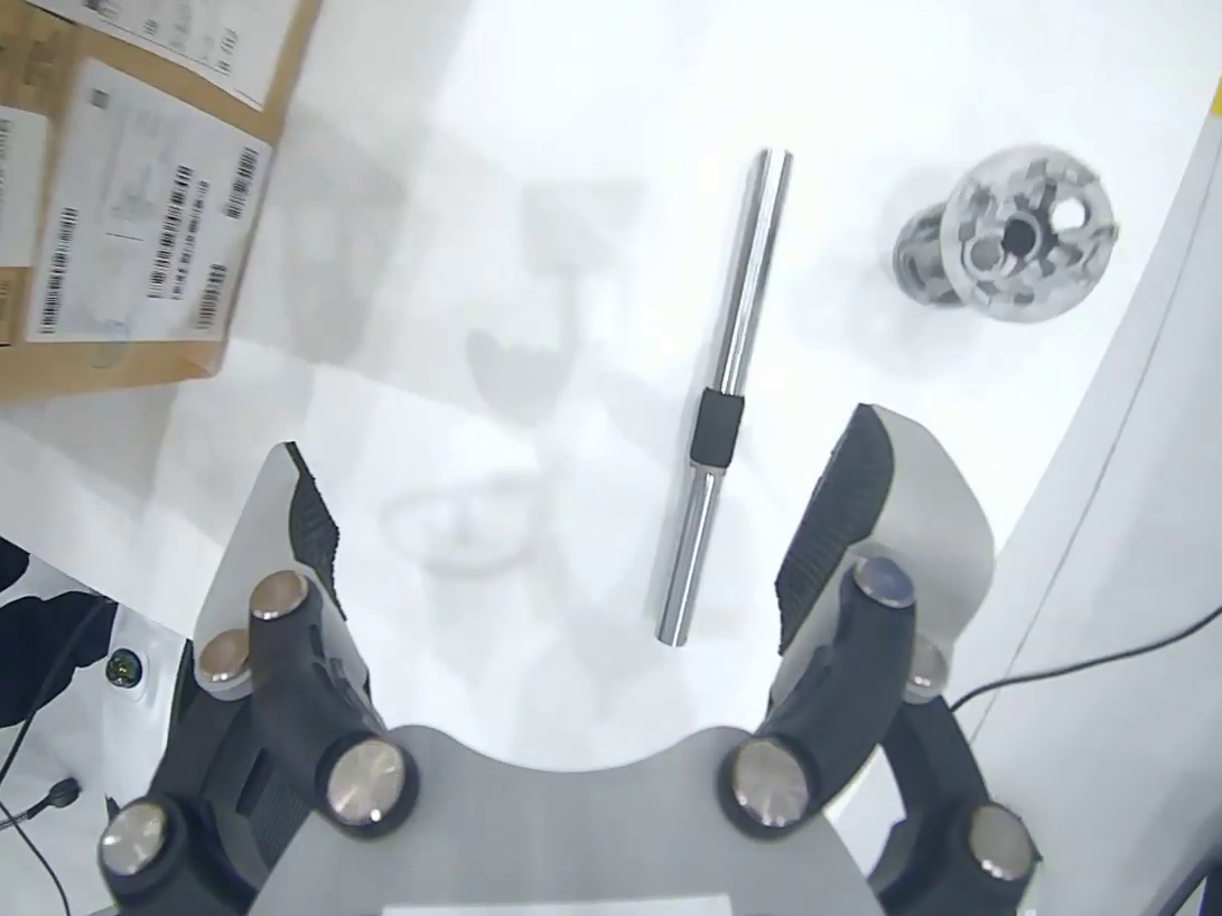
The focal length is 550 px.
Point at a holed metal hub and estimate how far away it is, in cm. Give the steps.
Pixel: (1003, 251)
Edges: (957, 182), (1064, 313)
Size in pixels = √((1064 − 957)² + (313 − 182)²) = 169 px
Actual size ≈ 6.0 cm
Distance from the camera = focal length × actual size / size in pixels = 550 × 6.0 / 169 = 19.5 cm
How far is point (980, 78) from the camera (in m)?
0.222
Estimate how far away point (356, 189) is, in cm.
26.7
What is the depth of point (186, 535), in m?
0.299
